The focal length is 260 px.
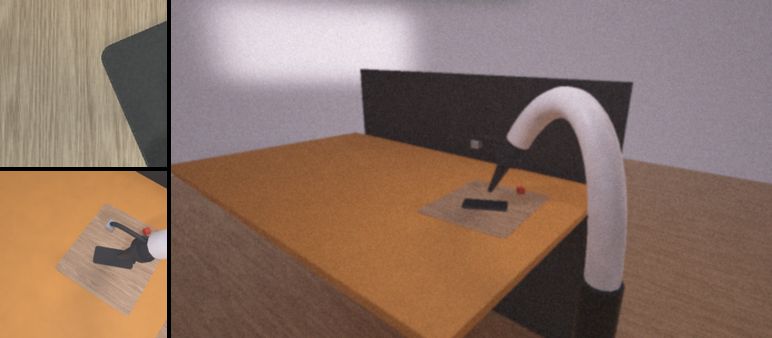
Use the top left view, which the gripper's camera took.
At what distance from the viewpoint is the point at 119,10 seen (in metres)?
0.195

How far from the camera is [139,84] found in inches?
7.20

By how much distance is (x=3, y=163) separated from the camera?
226mm

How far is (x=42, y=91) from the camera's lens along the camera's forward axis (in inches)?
8.48
